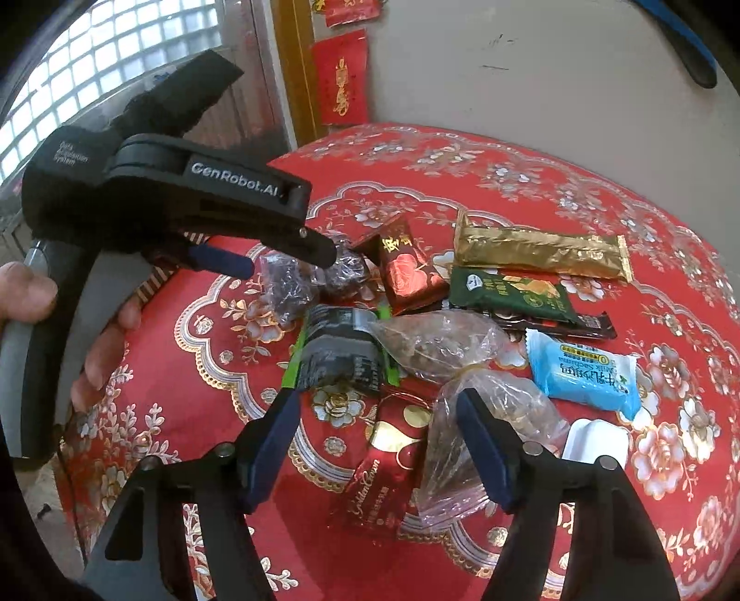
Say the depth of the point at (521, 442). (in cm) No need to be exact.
8

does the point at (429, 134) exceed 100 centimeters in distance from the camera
No

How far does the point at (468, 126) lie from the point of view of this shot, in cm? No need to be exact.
46

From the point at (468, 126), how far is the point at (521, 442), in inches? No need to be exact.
23

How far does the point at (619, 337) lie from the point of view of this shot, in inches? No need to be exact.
6

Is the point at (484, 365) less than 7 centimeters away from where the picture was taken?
No

